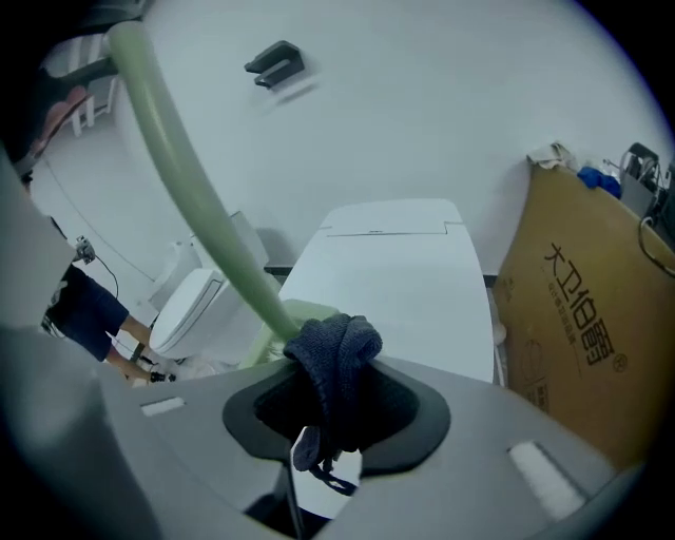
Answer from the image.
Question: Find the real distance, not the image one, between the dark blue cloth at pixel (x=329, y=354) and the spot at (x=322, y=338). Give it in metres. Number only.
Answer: 0.011

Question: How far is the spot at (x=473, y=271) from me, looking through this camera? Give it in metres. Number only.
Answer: 0.226

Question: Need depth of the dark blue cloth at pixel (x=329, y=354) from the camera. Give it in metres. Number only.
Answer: 0.083

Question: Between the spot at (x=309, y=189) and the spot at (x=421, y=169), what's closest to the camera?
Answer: spot at (x=421, y=169)

